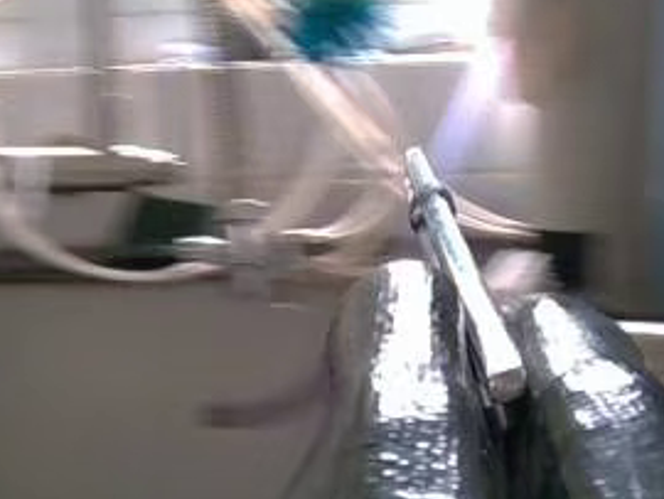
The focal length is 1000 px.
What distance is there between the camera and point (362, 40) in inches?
20.45

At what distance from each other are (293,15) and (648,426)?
47.9 cm

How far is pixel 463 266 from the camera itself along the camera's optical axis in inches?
3.95

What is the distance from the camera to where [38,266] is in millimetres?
659

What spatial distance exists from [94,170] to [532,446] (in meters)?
0.615

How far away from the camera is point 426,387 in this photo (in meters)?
0.071

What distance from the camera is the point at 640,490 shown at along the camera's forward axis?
6.2 centimetres

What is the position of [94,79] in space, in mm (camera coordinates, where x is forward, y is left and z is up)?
(649, 154, 111)

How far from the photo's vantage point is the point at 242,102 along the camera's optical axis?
0.666 meters

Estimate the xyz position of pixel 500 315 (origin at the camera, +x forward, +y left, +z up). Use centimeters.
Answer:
(9.0, -1.5, -0.6)

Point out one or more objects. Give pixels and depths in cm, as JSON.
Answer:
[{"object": "utensil", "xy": [458, 278], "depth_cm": 9.7}]

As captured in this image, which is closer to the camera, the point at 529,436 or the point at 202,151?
the point at 529,436

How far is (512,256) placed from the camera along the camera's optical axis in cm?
51.1

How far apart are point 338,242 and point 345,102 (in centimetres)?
10.7

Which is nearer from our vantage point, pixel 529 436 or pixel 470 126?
pixel 529 436

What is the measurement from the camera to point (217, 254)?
530 mm

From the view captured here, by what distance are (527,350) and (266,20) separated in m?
0.517

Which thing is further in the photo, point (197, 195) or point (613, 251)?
point (197, 195)
